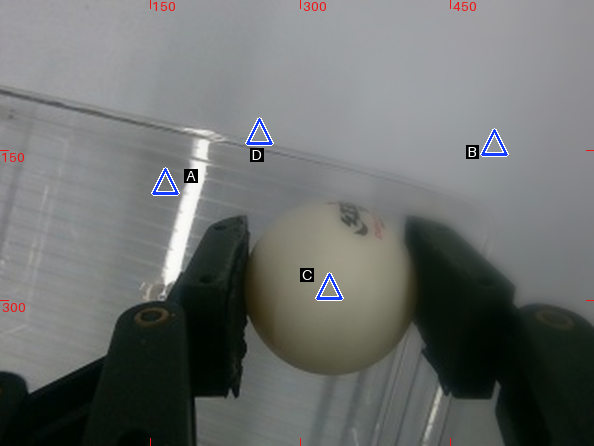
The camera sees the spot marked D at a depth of 21.5 cm.
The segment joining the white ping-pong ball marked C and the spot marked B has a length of 17.0 cm.
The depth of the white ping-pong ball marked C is 7.1 cm.
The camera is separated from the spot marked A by 22.0 cm.
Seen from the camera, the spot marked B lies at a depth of 20.3 cm.
